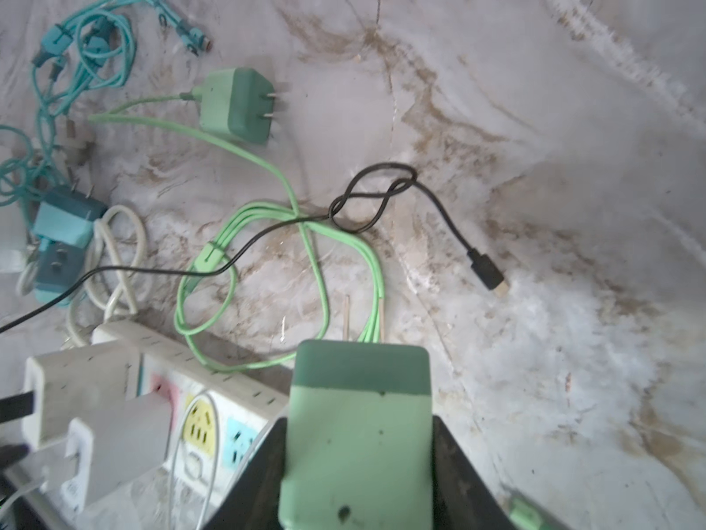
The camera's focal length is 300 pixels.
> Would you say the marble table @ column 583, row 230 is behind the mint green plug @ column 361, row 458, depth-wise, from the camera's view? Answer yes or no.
yes
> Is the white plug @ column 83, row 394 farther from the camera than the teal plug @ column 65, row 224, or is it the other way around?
the teal plug
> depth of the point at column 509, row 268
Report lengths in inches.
around 6.3in
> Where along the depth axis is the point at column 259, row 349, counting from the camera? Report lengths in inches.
around 9.2in
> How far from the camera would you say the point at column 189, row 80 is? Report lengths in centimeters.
around 26.0cm
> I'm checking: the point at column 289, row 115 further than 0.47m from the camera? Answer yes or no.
no
